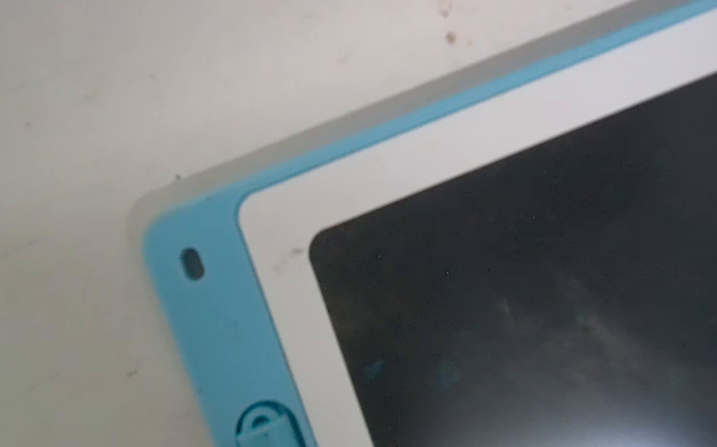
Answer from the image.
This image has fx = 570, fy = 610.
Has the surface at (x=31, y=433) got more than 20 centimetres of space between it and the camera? No
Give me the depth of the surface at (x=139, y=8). 8.5 centimetres
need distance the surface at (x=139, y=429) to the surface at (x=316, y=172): 4.7 centimetres
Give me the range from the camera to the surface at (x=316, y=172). 8.8 centimetres
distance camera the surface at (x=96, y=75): 8.5 centimetres
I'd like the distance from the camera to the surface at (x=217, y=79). 8.7 centimetres
